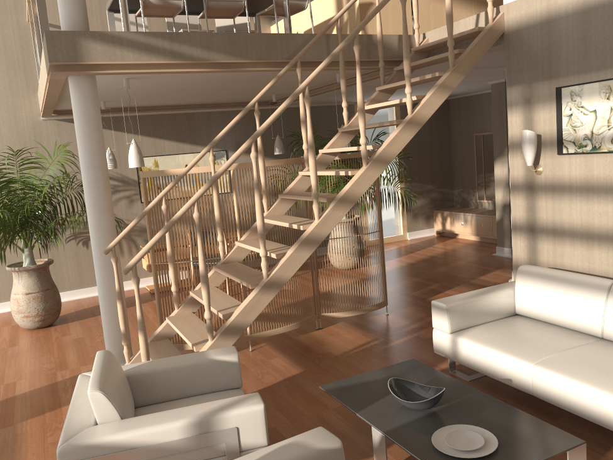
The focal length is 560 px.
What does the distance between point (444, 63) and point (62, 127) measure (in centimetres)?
486

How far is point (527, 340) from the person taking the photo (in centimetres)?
352

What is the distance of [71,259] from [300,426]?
198 inches

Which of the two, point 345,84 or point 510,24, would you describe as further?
point 345,84

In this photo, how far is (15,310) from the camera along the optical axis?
6.01 m

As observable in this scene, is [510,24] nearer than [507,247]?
Yes

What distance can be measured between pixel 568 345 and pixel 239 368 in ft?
6.48

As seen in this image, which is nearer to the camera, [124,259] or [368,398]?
[368,398]

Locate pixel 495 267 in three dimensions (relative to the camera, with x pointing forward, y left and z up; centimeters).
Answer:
(723, -244, -48)

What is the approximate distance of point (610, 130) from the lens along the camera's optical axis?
3745 millimetres

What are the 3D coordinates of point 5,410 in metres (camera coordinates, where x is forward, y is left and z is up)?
(4.10, 2.22, -1.33)

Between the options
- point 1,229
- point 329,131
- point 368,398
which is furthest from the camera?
point 329,131

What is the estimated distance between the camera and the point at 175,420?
2.45 metres

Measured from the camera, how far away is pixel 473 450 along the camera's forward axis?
99.4 inches

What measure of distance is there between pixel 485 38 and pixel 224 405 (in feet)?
11.2

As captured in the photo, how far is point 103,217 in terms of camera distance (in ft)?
14.2

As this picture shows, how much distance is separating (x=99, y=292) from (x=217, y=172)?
167 centimetres

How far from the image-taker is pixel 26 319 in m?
6.01

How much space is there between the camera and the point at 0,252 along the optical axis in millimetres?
5951

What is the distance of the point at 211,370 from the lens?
3.17 metres

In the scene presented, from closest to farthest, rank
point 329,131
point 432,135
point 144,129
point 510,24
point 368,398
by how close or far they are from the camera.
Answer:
1. point 368,398
2. point 510,24
3. point 144,129
4. point 329,131
5. point 432,135

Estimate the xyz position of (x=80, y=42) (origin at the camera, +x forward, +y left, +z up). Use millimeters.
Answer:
(4042, 1650, 1366)

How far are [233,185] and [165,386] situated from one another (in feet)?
6.64
